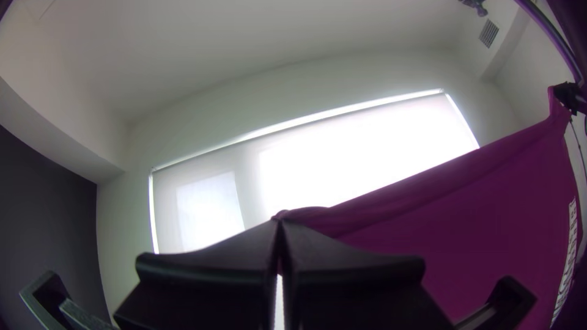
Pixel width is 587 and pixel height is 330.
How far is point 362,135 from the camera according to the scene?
0.973m

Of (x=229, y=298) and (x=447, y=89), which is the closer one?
(x=229, y=298)

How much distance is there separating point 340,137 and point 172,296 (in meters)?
1.018

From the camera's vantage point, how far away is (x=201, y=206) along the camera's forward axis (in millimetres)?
977

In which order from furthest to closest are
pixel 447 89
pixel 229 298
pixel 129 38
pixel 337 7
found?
pixel 447 89 → pixel 337 7 → pixel 129 38 → pixel 229 298

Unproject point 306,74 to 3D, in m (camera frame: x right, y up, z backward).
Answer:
(0.162, 0.549, -1.137)

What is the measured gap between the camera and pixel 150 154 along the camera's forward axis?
3.676ft

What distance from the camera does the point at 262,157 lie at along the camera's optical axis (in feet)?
3.316

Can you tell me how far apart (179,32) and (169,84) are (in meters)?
0.343

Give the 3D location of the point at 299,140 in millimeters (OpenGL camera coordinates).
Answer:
(102, 136, -1010)

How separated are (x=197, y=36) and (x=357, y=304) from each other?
3.747 ft

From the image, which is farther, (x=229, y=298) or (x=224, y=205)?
(x=224, y=205)

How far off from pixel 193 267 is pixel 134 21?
1137 mm

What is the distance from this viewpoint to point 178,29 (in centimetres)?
76.7

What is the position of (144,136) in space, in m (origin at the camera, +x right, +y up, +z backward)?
(-0.880, 0.214, -1.173)

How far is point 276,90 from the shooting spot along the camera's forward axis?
3.693 feet

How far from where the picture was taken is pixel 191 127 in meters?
1.131

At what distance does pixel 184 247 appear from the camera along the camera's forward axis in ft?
3.022

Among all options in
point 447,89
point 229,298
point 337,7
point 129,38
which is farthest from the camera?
point 447,89

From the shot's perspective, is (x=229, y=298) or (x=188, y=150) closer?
(x=229, y=298)

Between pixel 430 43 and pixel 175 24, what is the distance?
5.433 ft

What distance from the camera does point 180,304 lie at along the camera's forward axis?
35 millimetres

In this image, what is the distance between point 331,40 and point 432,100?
70.9cm
